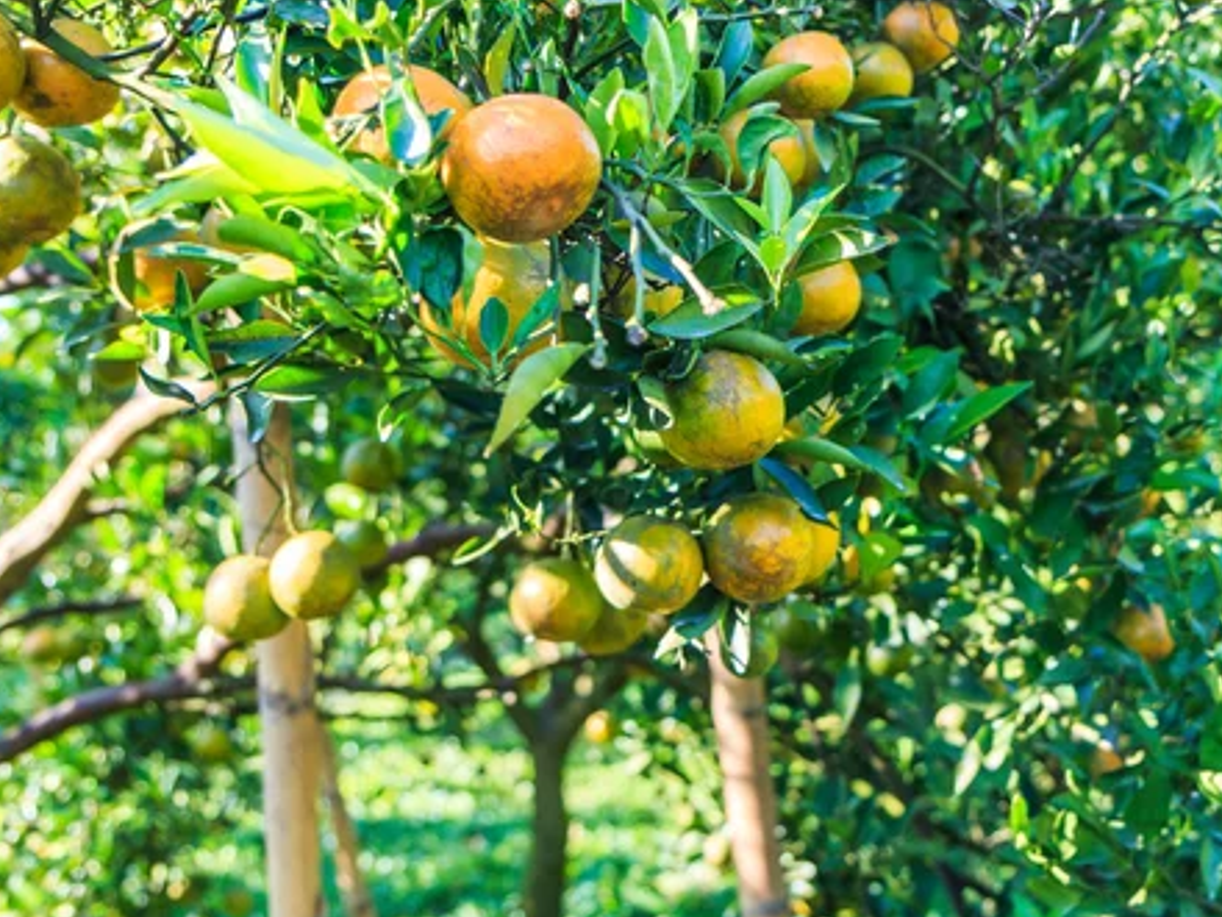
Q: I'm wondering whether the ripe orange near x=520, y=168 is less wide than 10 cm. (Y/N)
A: Y
